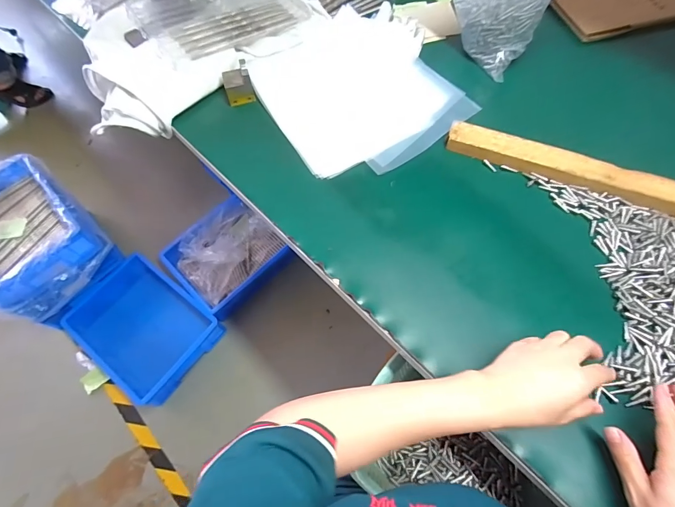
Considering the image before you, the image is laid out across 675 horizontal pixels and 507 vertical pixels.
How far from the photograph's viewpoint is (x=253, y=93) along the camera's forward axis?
0.60 metres

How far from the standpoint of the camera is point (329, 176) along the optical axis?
1.724ft

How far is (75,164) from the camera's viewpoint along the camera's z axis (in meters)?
1.66

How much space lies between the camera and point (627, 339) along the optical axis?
409 millimetres

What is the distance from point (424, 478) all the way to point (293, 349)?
0.69 meters

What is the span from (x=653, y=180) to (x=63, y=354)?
1.62 meters

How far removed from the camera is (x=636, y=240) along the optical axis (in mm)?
460

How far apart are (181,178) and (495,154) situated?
1.50 meters

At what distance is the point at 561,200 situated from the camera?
49.3 centimetres

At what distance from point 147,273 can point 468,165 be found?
1.10 metres

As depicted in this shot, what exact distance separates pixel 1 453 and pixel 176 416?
0.57 m

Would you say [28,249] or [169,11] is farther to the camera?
[28,249]

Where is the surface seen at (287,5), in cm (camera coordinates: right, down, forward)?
(-9.0, -44.7, 66.1)

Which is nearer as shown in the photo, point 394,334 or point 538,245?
point 394,334

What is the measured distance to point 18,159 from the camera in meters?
1.10

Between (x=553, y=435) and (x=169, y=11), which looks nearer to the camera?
(x=553, y=435)

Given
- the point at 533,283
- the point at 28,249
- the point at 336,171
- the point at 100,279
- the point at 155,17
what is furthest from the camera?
the point at 100,279

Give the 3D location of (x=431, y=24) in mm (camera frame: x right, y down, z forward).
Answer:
(167, -409, 655)

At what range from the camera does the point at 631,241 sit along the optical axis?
46.1cm

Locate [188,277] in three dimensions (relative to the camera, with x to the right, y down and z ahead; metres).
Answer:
(-0.477, 0.078, 1.170)

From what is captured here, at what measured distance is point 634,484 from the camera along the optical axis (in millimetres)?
319

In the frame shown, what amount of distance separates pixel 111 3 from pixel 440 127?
680 millimetres

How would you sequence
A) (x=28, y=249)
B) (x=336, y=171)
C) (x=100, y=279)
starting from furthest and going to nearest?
1. (x=100, y=279)
2. (x=28, y=249)
3. (x=336, y=171)
